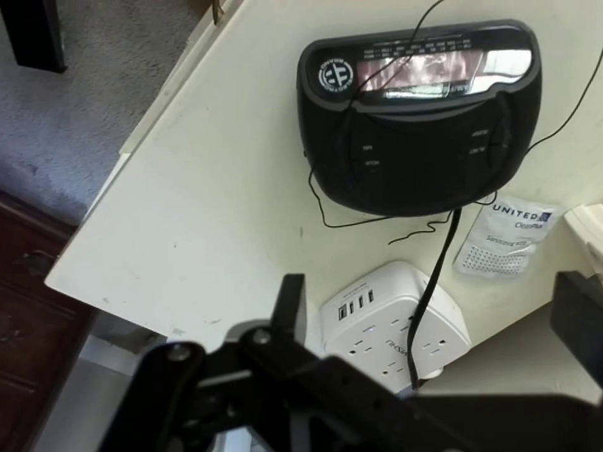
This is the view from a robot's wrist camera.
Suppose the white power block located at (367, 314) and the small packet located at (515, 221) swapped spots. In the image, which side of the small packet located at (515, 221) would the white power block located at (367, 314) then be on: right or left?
Right
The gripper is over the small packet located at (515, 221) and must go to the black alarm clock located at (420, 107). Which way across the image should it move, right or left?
Left
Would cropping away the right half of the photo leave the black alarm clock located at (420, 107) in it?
No
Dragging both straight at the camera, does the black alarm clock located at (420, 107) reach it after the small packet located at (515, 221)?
No
